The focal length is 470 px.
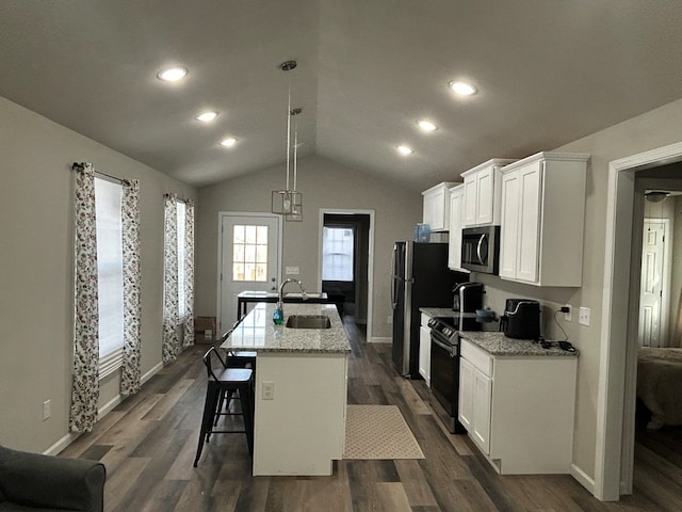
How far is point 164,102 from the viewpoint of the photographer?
140 inches

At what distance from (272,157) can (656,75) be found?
526 centimetres

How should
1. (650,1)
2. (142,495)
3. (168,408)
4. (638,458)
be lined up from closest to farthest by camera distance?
(650,1), (142,495), (638,458), (168,408)

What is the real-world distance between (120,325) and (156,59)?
8.87 ft

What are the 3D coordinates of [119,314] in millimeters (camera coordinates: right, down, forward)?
(-2112, 555, 4484)

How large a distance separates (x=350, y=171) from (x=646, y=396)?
5025mm

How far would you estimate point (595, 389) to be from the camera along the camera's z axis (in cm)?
305

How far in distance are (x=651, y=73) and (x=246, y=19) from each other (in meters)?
2.13

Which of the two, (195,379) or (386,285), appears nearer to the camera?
(195,379)

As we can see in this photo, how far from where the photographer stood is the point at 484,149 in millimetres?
4293

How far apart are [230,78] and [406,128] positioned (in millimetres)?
1817

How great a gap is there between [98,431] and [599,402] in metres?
3.73

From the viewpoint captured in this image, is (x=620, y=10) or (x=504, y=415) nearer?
(x=620, y=10)

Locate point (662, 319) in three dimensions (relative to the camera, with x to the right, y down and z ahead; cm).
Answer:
(424, 84, 620)

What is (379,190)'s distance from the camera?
300 inches

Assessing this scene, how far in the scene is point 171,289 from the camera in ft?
19.4

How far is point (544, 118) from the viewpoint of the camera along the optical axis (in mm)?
3189

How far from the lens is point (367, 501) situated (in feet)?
9.46

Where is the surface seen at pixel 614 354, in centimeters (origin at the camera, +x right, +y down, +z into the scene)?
(169, 61, 291)

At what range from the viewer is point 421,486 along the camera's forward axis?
308 centimetres

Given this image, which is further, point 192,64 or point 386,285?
point 386,285

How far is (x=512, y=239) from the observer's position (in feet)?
11.8

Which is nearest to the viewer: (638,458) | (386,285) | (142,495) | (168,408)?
(142,495)
